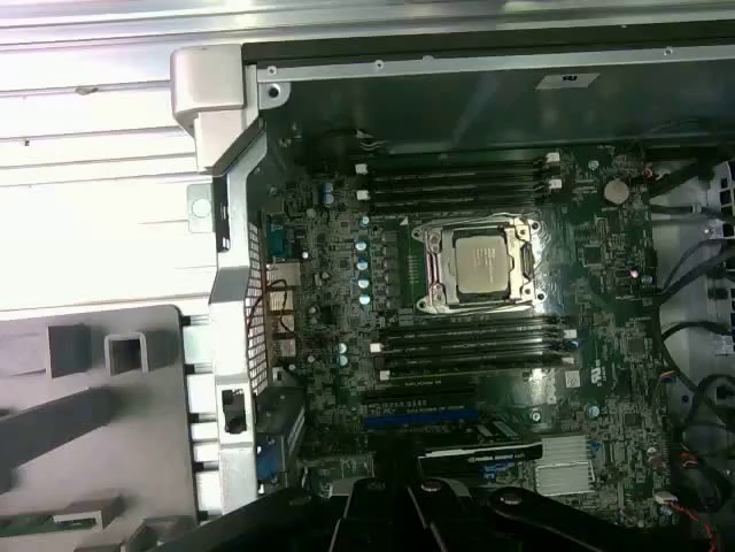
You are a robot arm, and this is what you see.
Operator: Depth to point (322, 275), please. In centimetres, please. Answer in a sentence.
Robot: Point (322, 275) is at a depth of 34.8 centimetres.
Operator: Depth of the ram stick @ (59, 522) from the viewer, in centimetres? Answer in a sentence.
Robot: From the lens, the ram stick @ (59, 522) is about 33.6 centimetres away.
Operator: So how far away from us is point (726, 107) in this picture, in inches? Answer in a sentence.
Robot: The distance between the lens and point (726, 107) is 11.5 inches.
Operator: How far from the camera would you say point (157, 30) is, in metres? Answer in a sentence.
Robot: Looking through the camera, point (157, 30) is about 0.379 metres away.
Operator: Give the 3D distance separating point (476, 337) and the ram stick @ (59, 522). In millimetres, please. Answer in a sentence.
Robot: The distance from point (476, 337) to the ram stick @ (59, 522) is 345 millimetres.
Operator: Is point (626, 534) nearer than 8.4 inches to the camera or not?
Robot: yes
